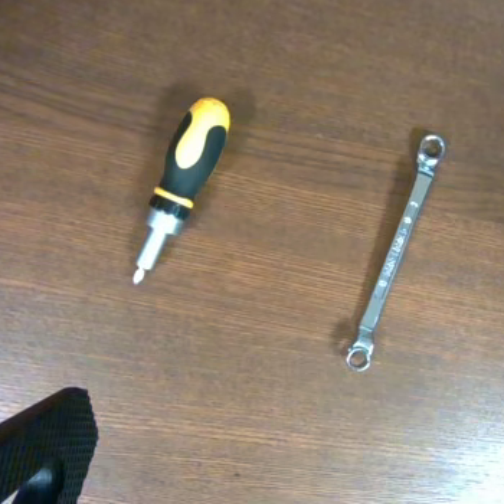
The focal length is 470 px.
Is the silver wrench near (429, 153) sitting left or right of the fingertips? Easy: right.
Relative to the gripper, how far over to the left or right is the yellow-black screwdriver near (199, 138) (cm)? My estimate is 6.9 cm left.
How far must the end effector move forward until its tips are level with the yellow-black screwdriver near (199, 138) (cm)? 20.0 cm forward.
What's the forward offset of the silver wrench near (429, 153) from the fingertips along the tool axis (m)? That'd be 0.251 m.
